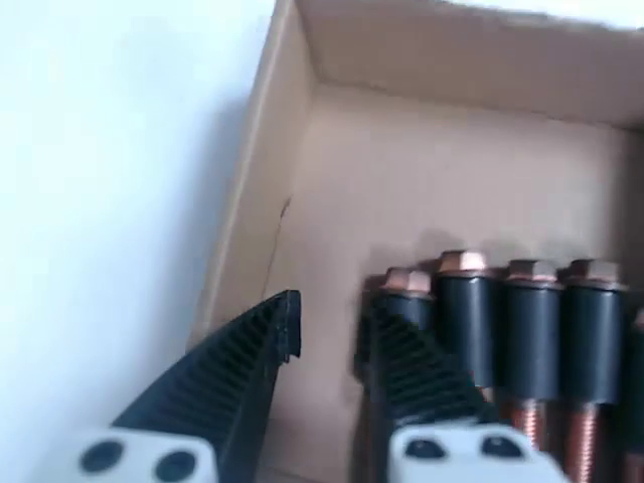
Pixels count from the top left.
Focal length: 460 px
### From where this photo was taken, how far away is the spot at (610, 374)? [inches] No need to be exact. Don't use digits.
Six inches.

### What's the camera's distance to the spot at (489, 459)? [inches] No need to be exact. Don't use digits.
Three inches.

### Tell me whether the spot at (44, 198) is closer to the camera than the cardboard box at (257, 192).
No.

